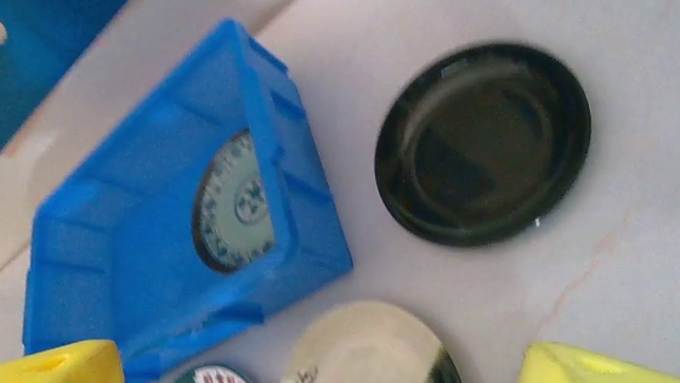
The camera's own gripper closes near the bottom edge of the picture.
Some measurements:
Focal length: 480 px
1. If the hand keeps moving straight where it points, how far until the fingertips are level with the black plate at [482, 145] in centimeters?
24.4cm from the fingertips.
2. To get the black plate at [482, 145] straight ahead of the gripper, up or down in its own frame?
It's down in the gripper's frame.
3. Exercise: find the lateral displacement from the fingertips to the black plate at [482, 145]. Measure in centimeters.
From here, 11.3cm to the right.
